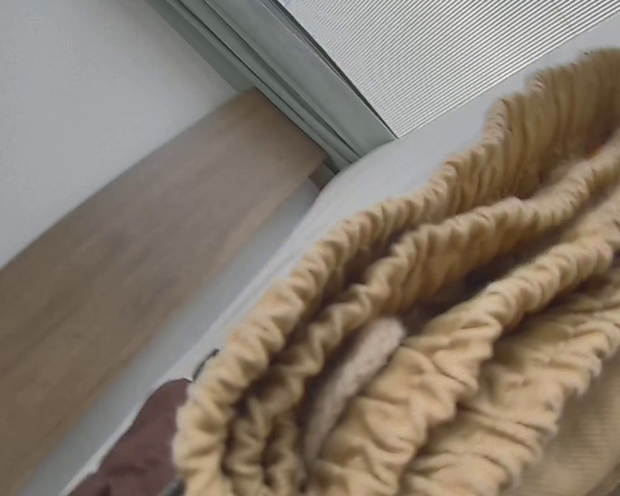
Estimate depth: point (362, 156).
Options: 1.230 m | 2.559 m | 0.591 m
Answer:
1.230 m
How far away from the viewer does point (241, 199) sit?
Options: 2.135 m | 8.135 m | 1.094 m | 4.167 m
Answer:
1.094 m
Estimate how far from the lens point (51, 481) is.
Options: 0.366 m | 0.123 m | 0.213 m | 0.630 m
Answer:
0.630 m
Point (83, 424) is how far from the camera?
Options: 0.708 m | 0.387 m
Answer:
0.708 m
Which of point (146, 385) and point (355, 136) is at the greater distance from the camera?
Options: point (146, 385) | point (355, 136)
Answer:
point (355, 136)
How far from the camera would you say point (21, 433) is?
Options: 0.413 m | 0.615 m | 0.277 m | 0.916 m
Answer:
0.615 m
Give an estimate of the distance between point (21, 433) and point (355, 136).
Options: 1.280 m | 0.733 m | 0.419 m | 2.236 m
Answer:
1.280 m
Find the distance between point (83, 424) and point (51, 481).
Options: 0.486 m | 0.834 m | 0.165 m | 0.283 m
Answer:
0.165 m
